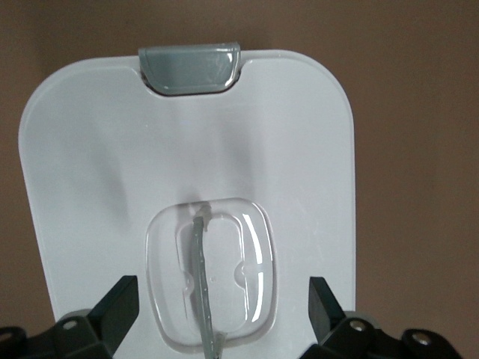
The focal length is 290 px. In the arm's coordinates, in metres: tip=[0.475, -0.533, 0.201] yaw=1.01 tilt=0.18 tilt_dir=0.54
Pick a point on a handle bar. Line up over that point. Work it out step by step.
Handle bar: at (200, 277)
Going straight down, the gripper lands at: (216, 253)
Error right in the image ≈ -0.012 m
Error up in the image ≈ -0.017 m
Image right, in the arm's axes = (cos(yaw), sin(yaw)) = (cos(1.01), sin(1.01)) = (0.532, 0.847)
Image up, in the arm's axes = (-sin(yaw), cos(yaw)) = (-0.847, 0.532)
Move = error right · image right + error up · image up = -0.012 · (0.532, 0.847) + (-0.017) · (-0.847, 0.532) = (0.008, -0.019) m
New position = tip + move = (0.475, -0.533) + (0.008, -0.019) = (0.483, -0.552) m
Distance to move = √(0.008² + (-0.019)²) = 0.021 m
Lined up before moving (within 0.02 m)? 0.021 ≥ 0.02, so no
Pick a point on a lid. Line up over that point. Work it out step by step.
Lid: at (188, 149)
Going straight down, the gripper lands at: (216, 253)
Error right in the image ≈ -0.016 m
Error up in the image ≈ 0.078 m
Image right, in the arm's axes = (cos(yaw), sin(yaw)) = (cos(1.01), sin(1.01)) = (0.532, 0.847)
Image up, in the arm's axes = (-sin(yaw), cos(yaw)) = (-0.847, 0.532)
Move = error right · image right + error up · image up = -0.016 · (0.532, 0.847) + 0.078 · (-0.847, 0.532) = (-0.075, 0.028) m
New position = tip + move = (0.475, -0.533) + (-0.075, 0.028) = (0.400, -0.505) m
Distance to move = √((-0.075)² + 0.028²) = 0.080 m
Lined up before moving (within 0.02 m)? 0.080 ≥ 0.02, so no
